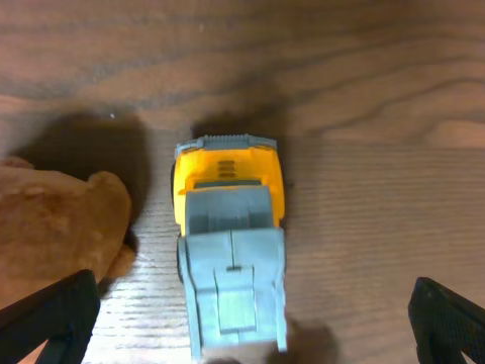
Along the tool axis, the plush sits beyond the tool tip by 4.4 centimetres.
The left/right displacement of the plush relative to the tool tip is 9.2 centimetres left.
